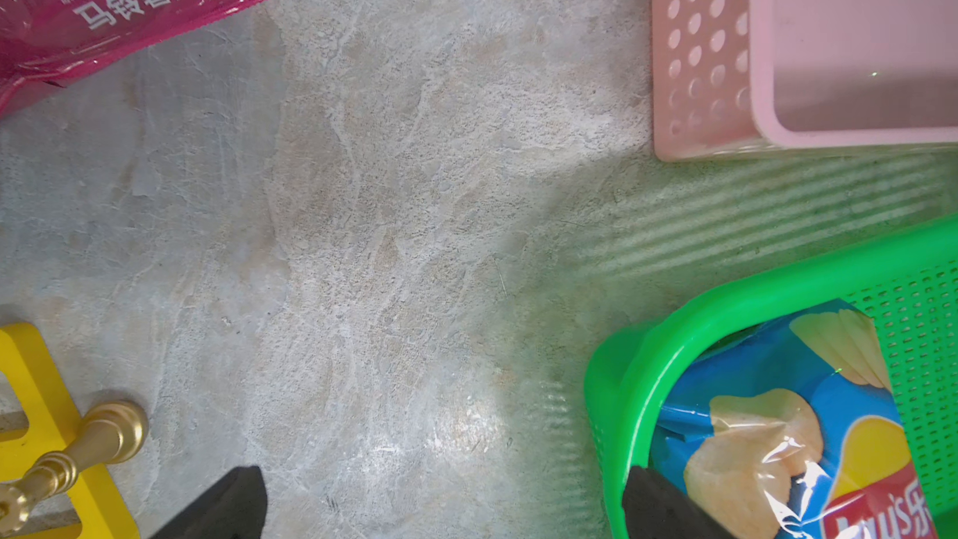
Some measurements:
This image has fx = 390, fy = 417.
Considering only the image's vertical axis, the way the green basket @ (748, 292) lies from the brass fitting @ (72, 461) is up.
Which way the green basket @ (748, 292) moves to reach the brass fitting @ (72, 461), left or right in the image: left.
